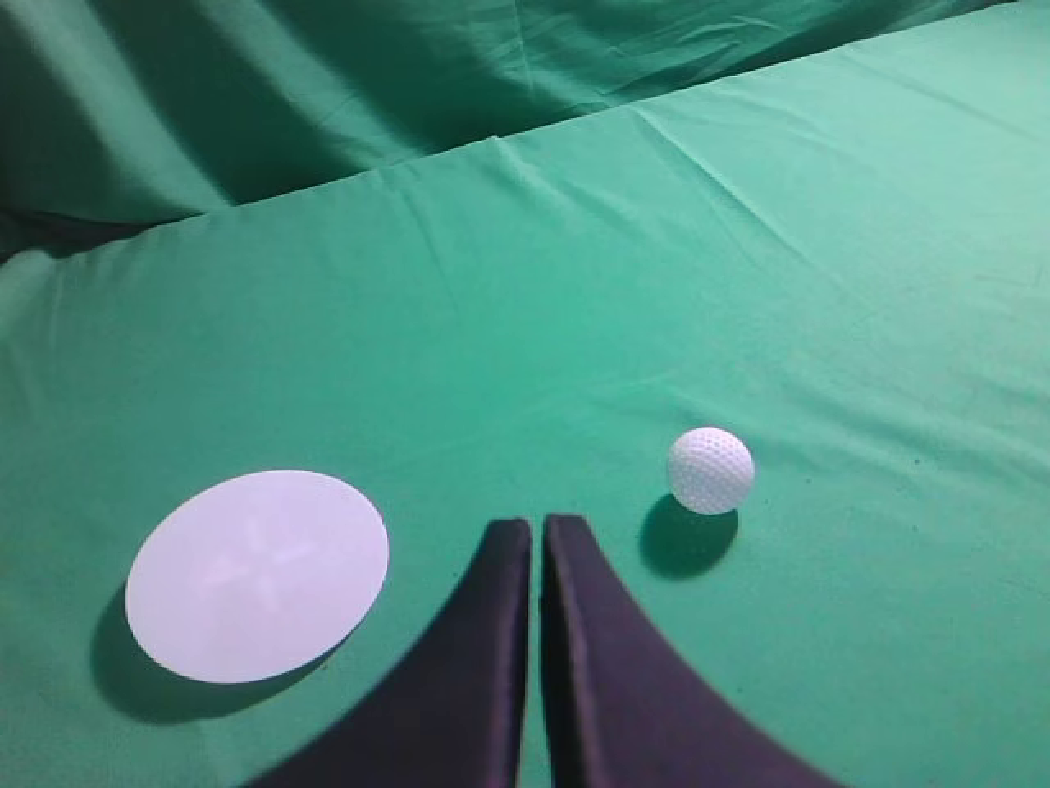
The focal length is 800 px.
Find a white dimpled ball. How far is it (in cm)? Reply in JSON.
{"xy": [709, 463], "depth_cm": 36.2}
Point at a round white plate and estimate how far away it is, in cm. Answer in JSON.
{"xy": [260, 573], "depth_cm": 38.7}
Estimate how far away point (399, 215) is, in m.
0.66
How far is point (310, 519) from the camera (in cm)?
41.0
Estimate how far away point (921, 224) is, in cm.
55.3
